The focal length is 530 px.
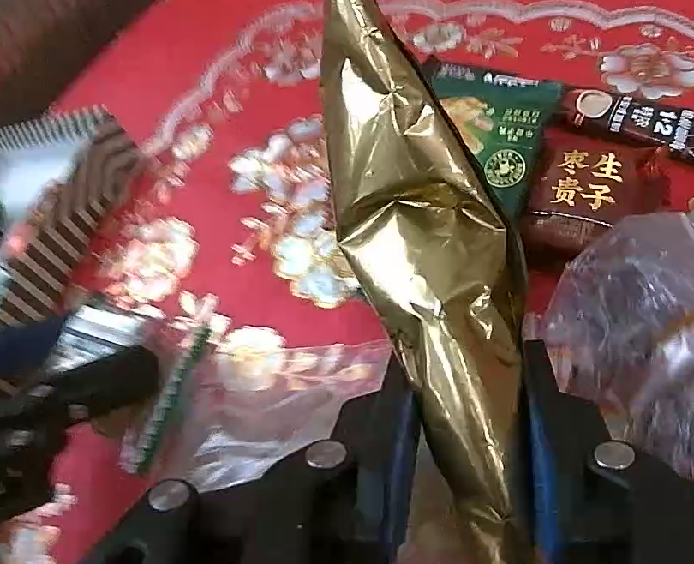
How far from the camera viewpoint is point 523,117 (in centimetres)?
16.7

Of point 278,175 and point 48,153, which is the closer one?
point 278,175

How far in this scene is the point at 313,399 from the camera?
7.21 inches

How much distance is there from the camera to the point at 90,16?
2.036 ft

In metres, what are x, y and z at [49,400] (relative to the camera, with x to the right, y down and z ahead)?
(-0.091, 0.037, 0.139)

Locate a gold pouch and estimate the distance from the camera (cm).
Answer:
[428,238], 10.4 cm

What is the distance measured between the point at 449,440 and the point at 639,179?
0.108 m

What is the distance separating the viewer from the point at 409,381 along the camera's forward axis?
0.105 m

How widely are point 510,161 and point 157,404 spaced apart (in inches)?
5.90

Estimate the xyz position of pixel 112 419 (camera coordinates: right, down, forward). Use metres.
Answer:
(-0.085, 0.050, 0.171)

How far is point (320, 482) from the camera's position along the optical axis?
0.255 ft

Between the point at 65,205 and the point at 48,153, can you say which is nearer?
the point at 65,205

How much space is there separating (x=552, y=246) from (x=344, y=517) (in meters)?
0.115

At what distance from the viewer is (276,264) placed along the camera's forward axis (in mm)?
222

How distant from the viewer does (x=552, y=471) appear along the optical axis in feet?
0.246

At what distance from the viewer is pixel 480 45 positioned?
250mm

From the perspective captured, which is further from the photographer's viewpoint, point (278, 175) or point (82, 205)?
point (82, 205)

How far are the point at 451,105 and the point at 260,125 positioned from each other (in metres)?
0.129
